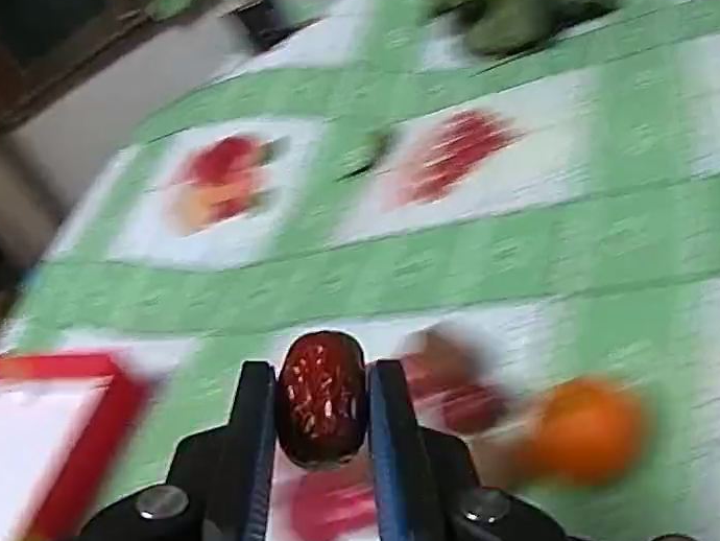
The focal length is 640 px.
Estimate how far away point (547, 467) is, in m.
0.160
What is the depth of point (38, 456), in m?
0.326
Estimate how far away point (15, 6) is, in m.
1.890
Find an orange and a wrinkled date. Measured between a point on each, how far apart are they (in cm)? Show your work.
Orange: pixel (586, 430), depth ≈ 15.4 cm
Wrinkled date: pixel (320, 379), depth ≈ 11.4 cm
Offset in the image plane ≈ 7.6 cm
Depth offset = 15.4 - 11.4 = 4.0 cm
Total distance = sqrt(offset in the image plane^2 + depth offset^2) = sqrt(7.6^2 + 4.0^2) = 8.6 cm
